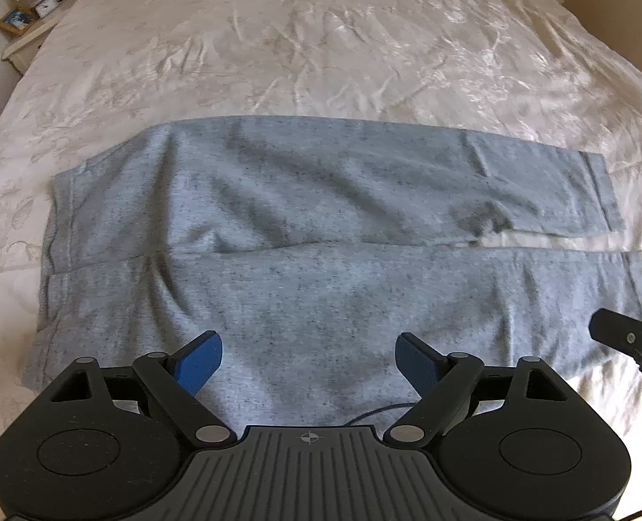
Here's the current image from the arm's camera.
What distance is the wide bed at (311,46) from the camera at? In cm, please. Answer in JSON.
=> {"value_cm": 43.7}
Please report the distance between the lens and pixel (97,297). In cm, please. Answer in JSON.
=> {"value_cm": 30.4}
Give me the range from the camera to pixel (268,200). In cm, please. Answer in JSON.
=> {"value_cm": 34.9}
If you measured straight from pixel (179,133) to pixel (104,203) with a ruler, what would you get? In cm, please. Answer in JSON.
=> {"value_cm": 13.4}
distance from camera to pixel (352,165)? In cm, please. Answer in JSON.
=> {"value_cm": 36.1}
